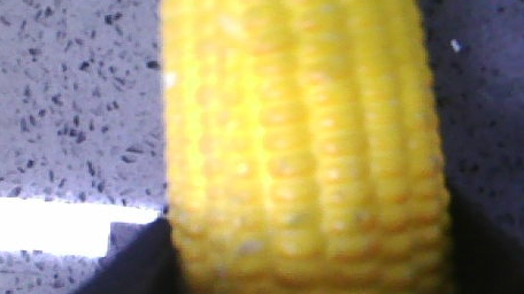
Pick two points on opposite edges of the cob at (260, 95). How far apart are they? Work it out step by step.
Physical size: about 4.3 cm
Endpoints: (164, 99), (432, 89)
Size in pixels = sqrt((432 - 164)^2 + (99 - 89)^2) = 268 px
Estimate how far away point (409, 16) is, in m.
0.091
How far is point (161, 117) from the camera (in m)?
0.132
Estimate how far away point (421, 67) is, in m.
0.090
